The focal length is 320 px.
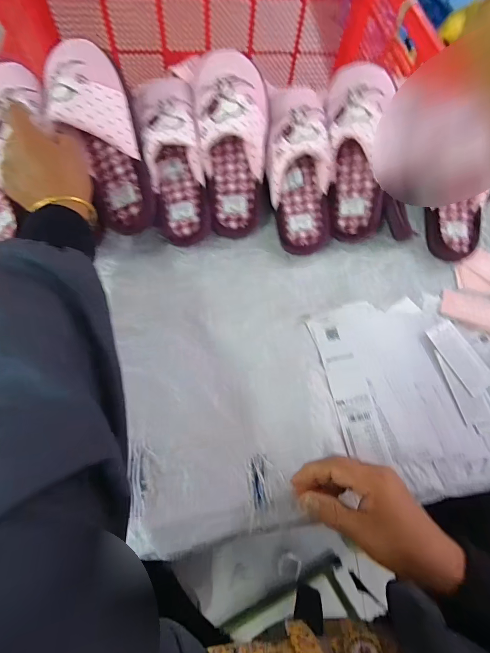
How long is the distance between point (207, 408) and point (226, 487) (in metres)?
0.089

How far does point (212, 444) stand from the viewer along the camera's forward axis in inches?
14.69

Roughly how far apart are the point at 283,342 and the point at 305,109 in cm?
32.2

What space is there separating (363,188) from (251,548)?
0.789 meters

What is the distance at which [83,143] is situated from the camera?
417 millimetres

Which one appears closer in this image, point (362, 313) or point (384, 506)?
point (384, 506)

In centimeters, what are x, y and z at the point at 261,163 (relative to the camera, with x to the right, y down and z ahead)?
(2.4, -23.0, 45.6)

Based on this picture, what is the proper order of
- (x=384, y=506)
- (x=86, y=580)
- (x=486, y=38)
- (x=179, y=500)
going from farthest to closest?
(x=486, y=38)
(x=179, y=500)
(x=384, y=506)
(x=86, y=580)

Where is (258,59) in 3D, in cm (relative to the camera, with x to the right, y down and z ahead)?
(4.3, -88.2, 106.8)

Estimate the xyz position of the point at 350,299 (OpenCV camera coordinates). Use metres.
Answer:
(0.151, -0.038, 0.465)

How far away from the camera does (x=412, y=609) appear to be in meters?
0.265

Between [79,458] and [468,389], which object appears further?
[468,389]

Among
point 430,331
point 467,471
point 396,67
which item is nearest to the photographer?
point 467,471

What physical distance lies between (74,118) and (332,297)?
0.391 m

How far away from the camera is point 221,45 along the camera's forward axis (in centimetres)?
101.8

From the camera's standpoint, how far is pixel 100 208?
17.07 inches

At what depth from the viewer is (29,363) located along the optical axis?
0.719 feet

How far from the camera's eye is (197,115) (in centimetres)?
43.3

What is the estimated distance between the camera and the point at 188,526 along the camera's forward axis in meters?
0.334

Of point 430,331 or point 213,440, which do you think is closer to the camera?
point 213,440

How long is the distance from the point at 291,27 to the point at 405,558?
1.334m

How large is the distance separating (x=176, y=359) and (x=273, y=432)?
150 mm

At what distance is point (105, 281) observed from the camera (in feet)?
1.446
